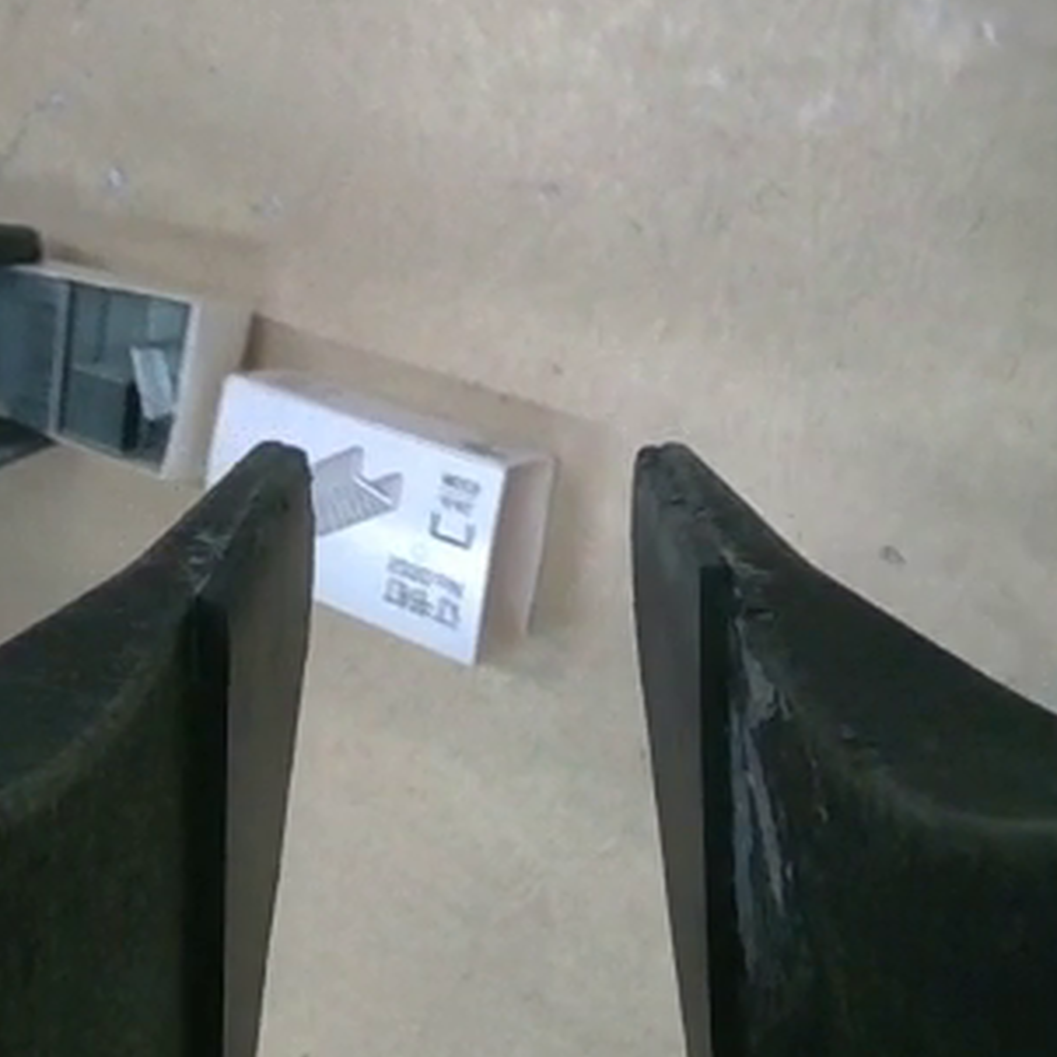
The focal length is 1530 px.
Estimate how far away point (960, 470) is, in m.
0.196
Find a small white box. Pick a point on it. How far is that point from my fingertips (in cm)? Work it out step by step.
Where the fingertips would meet: pixel (470, 474), depth ≈ 15.0 cm
Small white box: pixel (432, 502), depth ≈ 22.2 cm
Ahead = object depth − fingertip depth = 22.2 − 15.0 = 7.2 cm
Right of the fingertips ≈ -0.6 cm
Down from the fingertips ≈ 1.1 cm
Straight-line distance = √(ahead² + right² + down²) = √(7.2² + (-0.6)² + 1.1²) = 7.3 cm
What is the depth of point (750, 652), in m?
0.092
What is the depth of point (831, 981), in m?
0.066
